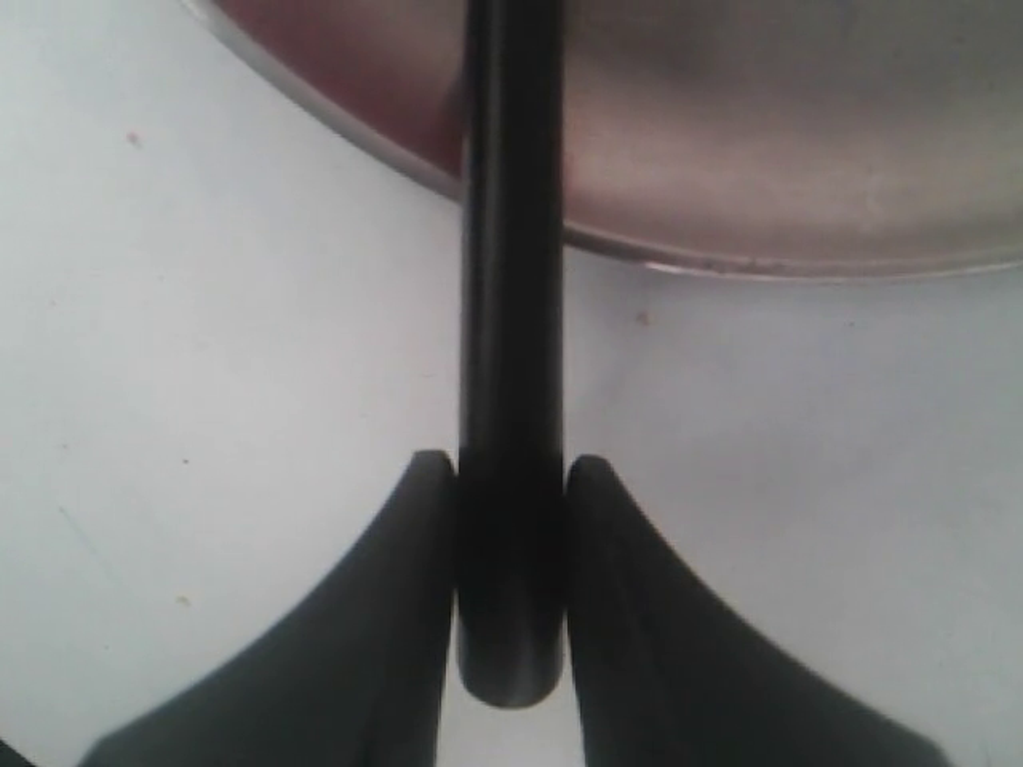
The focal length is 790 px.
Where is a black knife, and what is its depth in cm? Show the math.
Location: (512, 320)
Edge pixels: (461, 354), (561, 354)
Size in pixels = 561 - 461 = 100 px
Physical size ~ 1.5 cm
Distance from the camera = focal length * physical size / size in pixels = 790 * 1.5 / 100 = 11.8 cm
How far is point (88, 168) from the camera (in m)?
0.16
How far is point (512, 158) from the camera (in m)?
0.12
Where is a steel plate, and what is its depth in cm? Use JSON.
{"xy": [800, 130], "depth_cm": 12.8}
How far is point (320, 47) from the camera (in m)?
0.13
